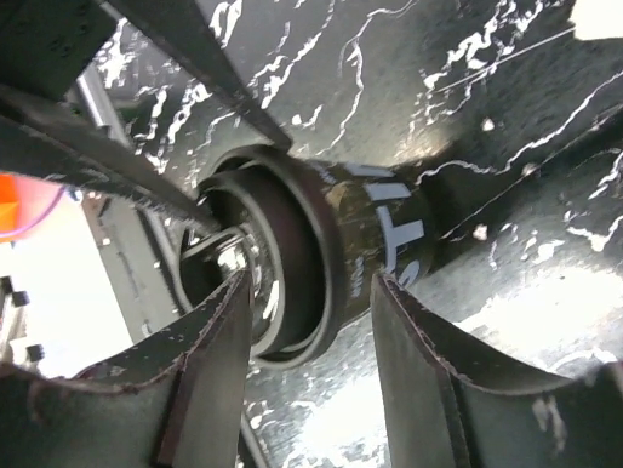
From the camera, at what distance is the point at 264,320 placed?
171mm

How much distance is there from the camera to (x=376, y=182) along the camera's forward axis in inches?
8.06

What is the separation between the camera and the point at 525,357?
0.701ft

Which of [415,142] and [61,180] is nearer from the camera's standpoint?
[61,180]

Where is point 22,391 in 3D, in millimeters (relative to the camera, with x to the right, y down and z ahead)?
(-24, 13, 39)

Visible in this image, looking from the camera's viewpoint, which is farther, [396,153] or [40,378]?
[396,153]

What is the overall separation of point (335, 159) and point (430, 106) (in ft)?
0.228

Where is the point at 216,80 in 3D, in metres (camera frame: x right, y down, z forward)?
(-0.030, -0.049, 0.149)

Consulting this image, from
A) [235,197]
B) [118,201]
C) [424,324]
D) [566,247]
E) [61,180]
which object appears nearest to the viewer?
[424,324]

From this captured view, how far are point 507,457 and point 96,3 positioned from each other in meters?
0.172

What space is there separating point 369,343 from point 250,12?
228mm

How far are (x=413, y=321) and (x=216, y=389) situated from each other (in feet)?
0.140

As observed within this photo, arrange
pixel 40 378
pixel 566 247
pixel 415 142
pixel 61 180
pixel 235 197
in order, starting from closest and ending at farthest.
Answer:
1. pixel 40 378
2. pixel 61 180
3. pixel 235 197
4. pixel 566 247
5. pixel 415 142

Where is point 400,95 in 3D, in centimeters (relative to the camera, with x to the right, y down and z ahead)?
(4.6, -7.1, 24.0)

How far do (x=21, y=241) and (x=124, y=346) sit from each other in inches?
16.64

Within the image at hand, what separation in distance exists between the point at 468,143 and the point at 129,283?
0.410 meters

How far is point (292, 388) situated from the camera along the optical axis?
341 millimetres

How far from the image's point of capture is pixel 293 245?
0.523ft

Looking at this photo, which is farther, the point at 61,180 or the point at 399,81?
the point at 399,81

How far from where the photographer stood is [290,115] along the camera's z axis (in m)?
0.301

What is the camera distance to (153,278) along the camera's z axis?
47.4 centimetres

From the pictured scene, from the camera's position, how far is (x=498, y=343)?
22.2 cm

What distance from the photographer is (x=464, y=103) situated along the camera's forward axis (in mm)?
216
